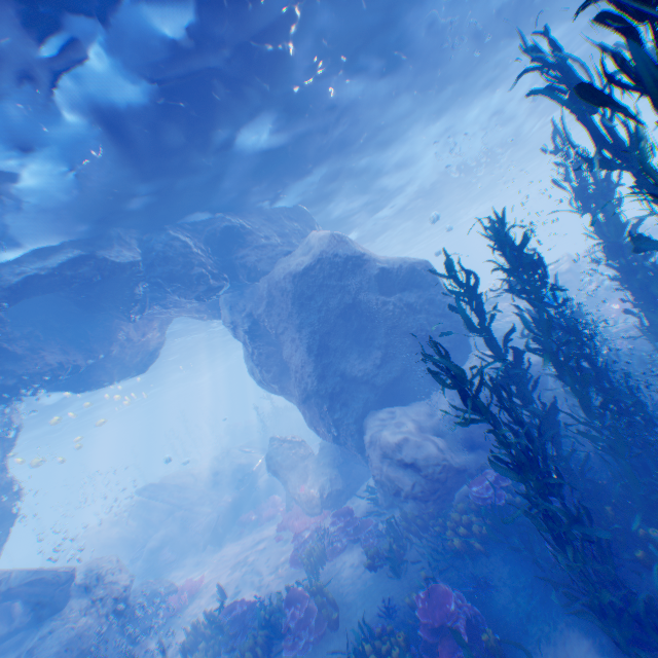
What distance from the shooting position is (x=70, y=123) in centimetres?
671

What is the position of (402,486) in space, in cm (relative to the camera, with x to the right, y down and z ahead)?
(213, 457, 953)

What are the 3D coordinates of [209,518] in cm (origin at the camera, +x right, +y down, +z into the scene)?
(-706, 1118, 1939)

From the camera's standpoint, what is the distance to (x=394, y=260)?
11.7 meters

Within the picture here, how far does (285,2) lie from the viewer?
6.69m

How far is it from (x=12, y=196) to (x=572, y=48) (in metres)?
22.6

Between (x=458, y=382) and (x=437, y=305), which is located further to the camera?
(x=437, y=305)

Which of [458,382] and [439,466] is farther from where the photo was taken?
[439,466]

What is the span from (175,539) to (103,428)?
48.1 m

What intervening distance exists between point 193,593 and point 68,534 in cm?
5890

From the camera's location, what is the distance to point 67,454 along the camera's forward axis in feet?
224

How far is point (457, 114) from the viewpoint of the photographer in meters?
15.5

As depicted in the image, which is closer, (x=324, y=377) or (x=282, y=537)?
(x=324, y=377)

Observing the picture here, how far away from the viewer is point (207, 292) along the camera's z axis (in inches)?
472

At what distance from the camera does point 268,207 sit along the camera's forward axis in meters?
14.3

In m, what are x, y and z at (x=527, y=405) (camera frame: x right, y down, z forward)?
(3.97, 1.53, 6.56)

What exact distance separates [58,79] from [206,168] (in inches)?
168

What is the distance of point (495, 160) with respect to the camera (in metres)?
27.1

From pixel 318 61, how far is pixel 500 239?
21.9 ft

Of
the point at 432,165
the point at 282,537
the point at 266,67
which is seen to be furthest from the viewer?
the point at 432,165

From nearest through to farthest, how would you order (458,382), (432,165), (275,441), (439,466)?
1. (458,382)
2. (439,466)
3. (275,441)
4. (432,165)

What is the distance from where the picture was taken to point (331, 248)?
1160 centimetres

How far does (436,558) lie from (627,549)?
13.6 feet
